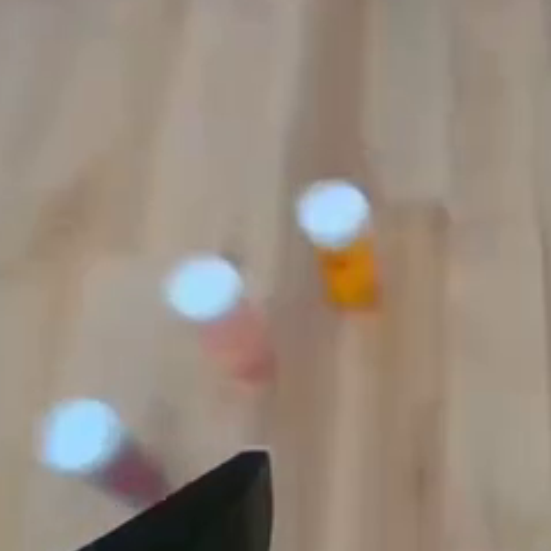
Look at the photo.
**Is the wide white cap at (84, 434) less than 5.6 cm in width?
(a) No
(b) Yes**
b

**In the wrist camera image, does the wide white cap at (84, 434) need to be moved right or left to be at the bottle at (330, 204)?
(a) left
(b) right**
b

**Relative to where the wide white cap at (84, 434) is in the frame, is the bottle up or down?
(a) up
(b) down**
a

